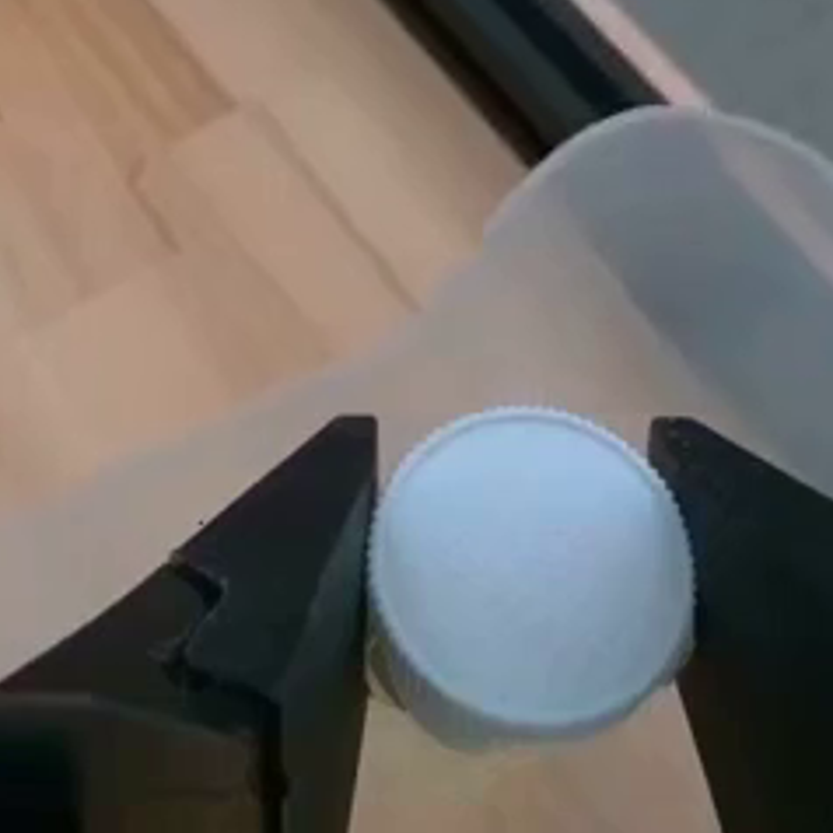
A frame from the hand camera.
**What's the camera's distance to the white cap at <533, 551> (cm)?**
Around 8.8cm.

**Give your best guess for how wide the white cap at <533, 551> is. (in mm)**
Just about 25mm.

